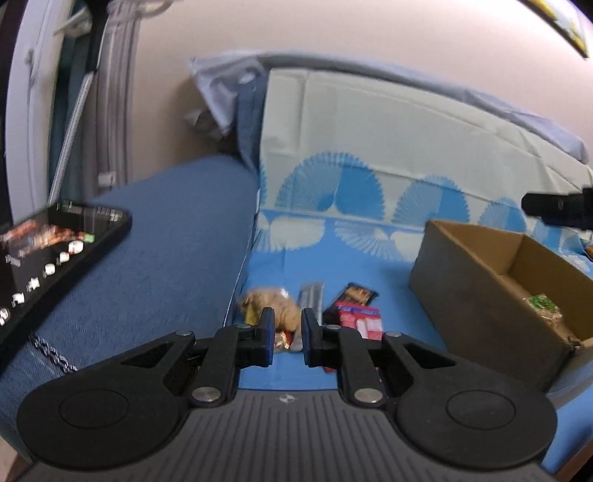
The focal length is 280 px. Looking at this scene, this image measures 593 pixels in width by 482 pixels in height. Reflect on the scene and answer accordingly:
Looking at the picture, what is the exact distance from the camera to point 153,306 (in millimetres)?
143

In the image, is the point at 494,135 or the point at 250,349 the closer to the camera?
the point at 250,349

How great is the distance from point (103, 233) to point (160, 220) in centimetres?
7.4

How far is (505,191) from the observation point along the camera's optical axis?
0.680 metres

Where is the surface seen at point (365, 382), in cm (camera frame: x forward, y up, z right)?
(6.5, -3.6, 2.0)

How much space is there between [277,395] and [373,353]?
45mm

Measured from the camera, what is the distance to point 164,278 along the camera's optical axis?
0.167 meters

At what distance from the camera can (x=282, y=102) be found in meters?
0.616

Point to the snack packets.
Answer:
[318,315]

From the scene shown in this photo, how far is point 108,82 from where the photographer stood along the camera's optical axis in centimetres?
47.5

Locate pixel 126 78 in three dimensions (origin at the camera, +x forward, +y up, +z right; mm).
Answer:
(670, 559, -539)

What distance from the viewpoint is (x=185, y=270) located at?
19.2 cm

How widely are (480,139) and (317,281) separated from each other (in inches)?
27.42

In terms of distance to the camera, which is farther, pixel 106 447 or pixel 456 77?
pixel 456 77

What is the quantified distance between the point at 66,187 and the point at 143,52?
55.3 centimetres

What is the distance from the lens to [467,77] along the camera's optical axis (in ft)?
2.293

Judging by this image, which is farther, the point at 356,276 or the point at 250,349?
the point at 356,276

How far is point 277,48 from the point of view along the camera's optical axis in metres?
0.695
